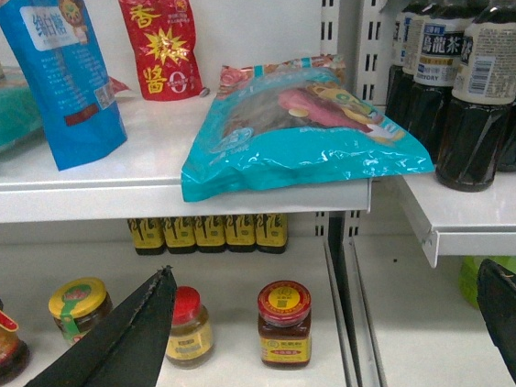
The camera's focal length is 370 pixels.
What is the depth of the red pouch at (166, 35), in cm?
53.8
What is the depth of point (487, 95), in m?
0.362
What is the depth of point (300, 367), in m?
0.507
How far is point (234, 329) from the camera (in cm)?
56.5
